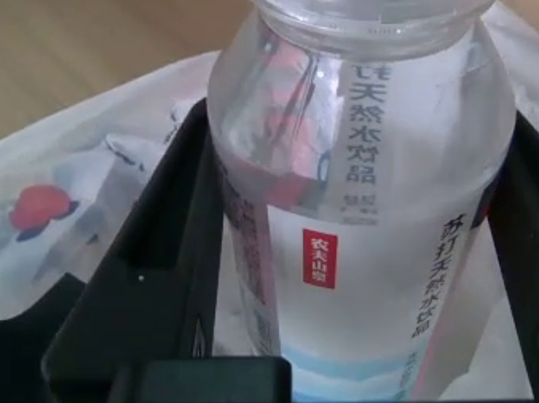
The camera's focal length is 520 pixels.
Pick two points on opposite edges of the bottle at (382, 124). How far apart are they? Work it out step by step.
True size ≈ 5.3 cm
Edges: (210, 120), (513, 128)
Apparent size = √((513 − 210)² + (128 − 120)²) = 303 px
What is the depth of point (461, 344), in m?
0.22
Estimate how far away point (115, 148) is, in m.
0.21
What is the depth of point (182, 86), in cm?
23.3
